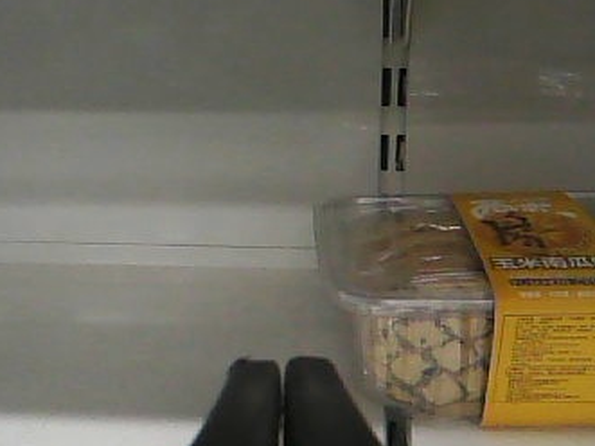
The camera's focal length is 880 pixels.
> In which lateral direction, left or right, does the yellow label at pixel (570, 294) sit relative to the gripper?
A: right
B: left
A
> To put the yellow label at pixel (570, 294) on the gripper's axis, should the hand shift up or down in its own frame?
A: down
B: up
A
